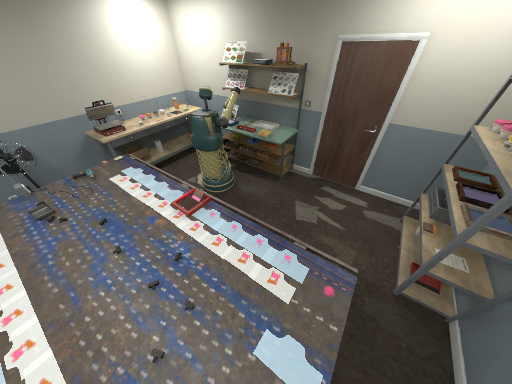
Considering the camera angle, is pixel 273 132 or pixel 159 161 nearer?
pixel 273 132

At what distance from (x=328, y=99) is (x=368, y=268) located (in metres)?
2.320

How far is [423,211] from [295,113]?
7.258 feet

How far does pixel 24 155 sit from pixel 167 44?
9.822 feet

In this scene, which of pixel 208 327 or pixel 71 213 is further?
pixel 71 213

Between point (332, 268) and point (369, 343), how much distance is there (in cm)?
95.2

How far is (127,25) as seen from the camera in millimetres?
2952

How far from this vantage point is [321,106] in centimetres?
274.6

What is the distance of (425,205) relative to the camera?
2.085 metres

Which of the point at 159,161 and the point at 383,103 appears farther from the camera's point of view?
the point at 159,161

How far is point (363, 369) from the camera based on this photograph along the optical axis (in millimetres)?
1435

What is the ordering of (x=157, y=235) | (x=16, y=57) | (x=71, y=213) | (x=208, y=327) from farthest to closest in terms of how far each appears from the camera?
(x=16, y=57)
(x=71, y=213)
(x=157, y=235)
(x=208, y=327)

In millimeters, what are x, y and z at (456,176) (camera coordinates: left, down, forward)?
(-1931, -149, 1729)

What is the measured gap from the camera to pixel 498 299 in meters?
1.301

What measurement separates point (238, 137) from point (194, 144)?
1228mm

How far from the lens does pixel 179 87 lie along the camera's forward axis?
4.022 m

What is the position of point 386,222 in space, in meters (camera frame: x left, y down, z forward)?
(-1.866, 0.436, 2.567)

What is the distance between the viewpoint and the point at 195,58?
140.81 inches

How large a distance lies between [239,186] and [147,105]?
8.304ft

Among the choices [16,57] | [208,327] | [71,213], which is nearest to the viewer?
[208,327]

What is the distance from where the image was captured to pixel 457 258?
158.2 cm

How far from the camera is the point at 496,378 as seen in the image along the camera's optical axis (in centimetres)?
114.4

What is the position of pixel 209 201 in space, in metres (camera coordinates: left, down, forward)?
(0.461, 0.094, 1.780)
